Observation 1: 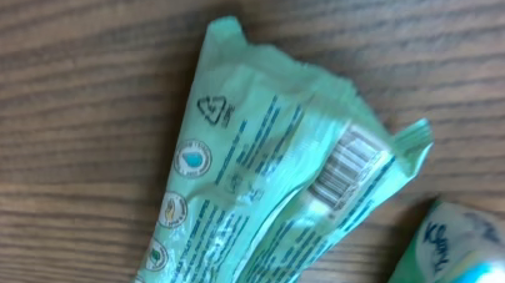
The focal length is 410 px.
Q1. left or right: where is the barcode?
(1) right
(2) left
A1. (1) right

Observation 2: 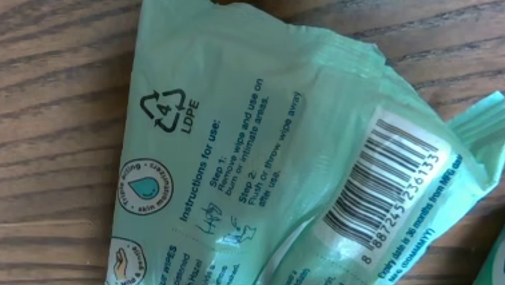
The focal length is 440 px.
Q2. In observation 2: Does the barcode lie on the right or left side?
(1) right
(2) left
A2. (1) right

